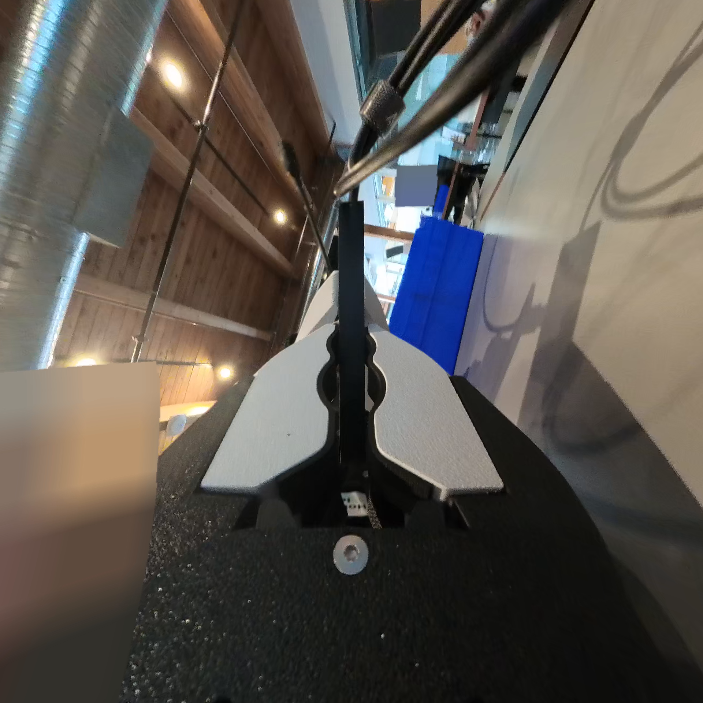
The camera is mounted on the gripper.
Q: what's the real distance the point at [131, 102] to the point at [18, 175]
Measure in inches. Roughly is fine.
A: approx 31 inches
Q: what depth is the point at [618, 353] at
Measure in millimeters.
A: It's roughly 98 millimeters from the lens.
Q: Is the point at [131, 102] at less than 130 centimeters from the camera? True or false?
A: False.
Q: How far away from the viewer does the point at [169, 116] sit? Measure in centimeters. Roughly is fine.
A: Somewhere near 276 centimeters.
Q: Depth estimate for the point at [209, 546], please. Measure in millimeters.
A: Close to 49 millimeters.
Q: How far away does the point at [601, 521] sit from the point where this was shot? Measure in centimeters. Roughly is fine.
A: Close to 9 centimeters.
